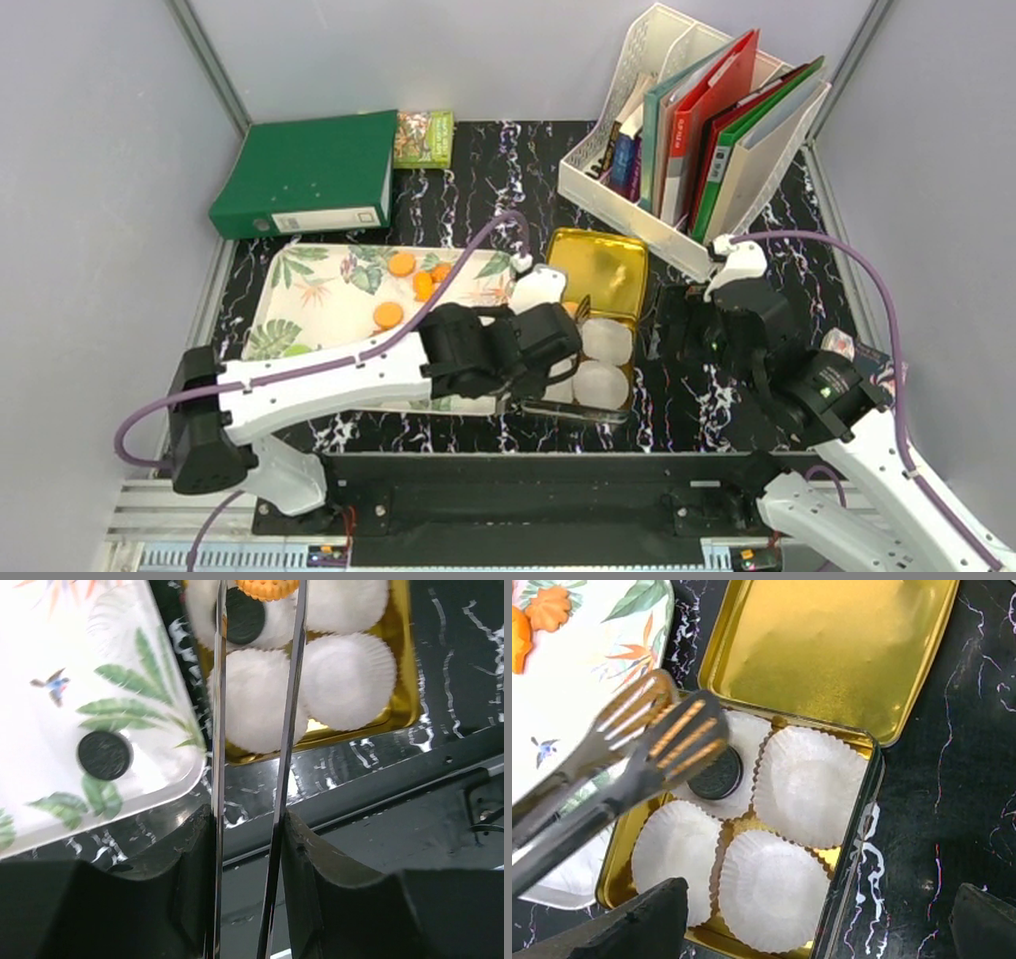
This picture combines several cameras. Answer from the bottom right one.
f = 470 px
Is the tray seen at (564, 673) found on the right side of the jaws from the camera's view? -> no
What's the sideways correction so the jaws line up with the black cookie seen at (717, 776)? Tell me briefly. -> That's 7.6 centimeters to the left.
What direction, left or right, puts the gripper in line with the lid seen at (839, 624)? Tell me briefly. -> It's right for the lid seen at (839, 624).
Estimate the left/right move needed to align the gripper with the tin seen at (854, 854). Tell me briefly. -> 2.6 centimeters to the right or so.
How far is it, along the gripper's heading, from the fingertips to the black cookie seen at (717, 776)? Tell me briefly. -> 18.5 centimeters in the pointing direction.
